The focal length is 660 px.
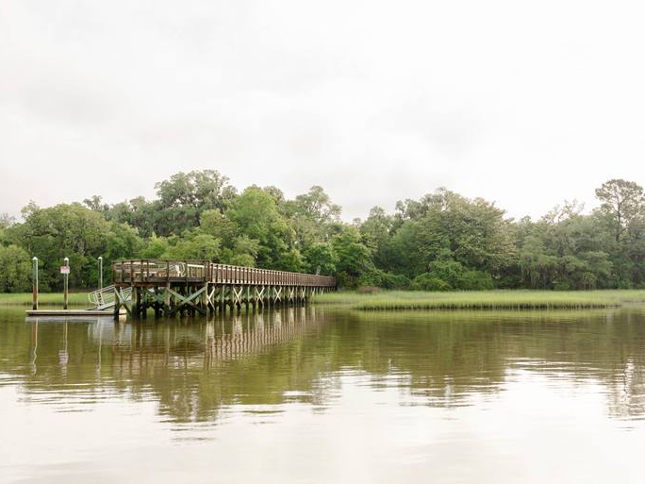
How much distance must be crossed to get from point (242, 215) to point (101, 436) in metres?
65.8

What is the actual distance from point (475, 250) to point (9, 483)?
7430 centimetres

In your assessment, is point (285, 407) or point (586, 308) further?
point (586, 308)

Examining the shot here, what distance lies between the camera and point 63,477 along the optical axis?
6.67m

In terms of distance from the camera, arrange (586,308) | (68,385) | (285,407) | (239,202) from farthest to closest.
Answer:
(239,202) → (586,308) → (68,385) → (285,407)

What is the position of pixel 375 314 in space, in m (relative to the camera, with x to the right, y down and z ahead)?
(3.06, 4.17, 37.76)

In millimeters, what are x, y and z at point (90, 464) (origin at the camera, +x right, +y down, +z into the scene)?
(-2500, 2394, 7134)

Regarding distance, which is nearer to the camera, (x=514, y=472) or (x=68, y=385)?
(x=514, y=472)

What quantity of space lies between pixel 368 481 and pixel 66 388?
7509 mm

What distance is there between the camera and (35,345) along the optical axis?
1986 centimetres

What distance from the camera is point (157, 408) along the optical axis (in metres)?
9.99

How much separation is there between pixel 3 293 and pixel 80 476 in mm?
68446

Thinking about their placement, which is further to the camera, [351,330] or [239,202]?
[239,202]

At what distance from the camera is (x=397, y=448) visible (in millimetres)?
7679

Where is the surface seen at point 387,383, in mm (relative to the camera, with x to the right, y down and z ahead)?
(1222, 2675, 12423)

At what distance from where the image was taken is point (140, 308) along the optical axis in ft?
115

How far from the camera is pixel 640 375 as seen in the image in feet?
43.4

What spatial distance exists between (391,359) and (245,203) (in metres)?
59.8

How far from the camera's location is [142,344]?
2011cm

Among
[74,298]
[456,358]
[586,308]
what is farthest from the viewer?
[74,298]

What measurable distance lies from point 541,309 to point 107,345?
96.8ft

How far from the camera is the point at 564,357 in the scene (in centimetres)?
1661

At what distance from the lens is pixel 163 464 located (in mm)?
7031
